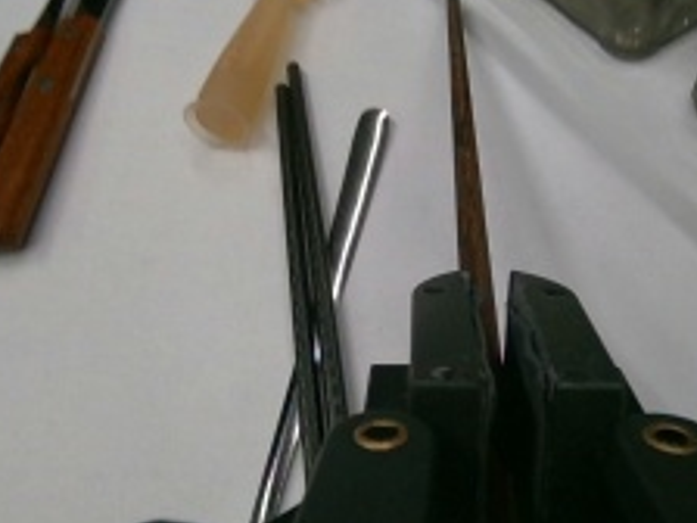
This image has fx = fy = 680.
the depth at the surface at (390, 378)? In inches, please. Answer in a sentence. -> In this image, the depth of the surface at (390, 378) is roughly 3.4 in.
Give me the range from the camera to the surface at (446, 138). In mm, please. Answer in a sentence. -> Seen from the camera, the surface at (446, 138) lies at a depth of 203 mm.
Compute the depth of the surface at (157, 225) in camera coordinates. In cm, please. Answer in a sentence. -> Seen from the camera, the surface at (157, 225) lies at a depth of 20.6 cm.
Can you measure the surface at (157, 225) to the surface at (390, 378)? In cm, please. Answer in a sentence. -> A straight line from the surface at (157, 225) to the surface at (390, 378) would be 13.6 cm long.
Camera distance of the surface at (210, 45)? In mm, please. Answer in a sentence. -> From the lens, the surface at (210, 45) is about 247 mm away.
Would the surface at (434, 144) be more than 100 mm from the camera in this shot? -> Yes.
